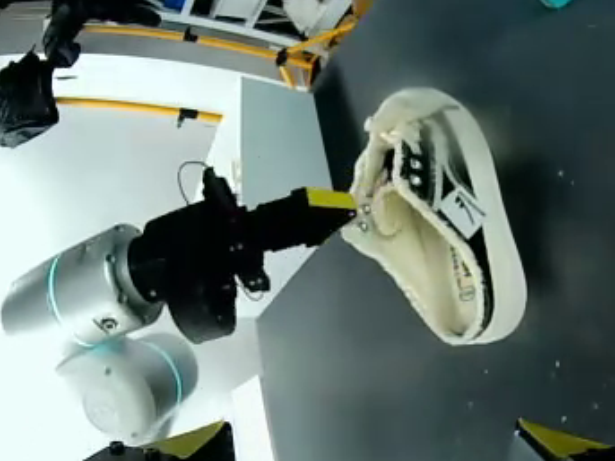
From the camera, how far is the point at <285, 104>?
about 62.4 centimetres
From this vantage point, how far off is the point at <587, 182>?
about 21.6 centimetres
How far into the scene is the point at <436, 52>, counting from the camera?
about 38.2 centimetres
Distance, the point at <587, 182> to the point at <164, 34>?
about 213.9 centimetres
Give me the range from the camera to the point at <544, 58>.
about 25.4 centimetres
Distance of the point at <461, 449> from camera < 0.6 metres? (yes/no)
yes
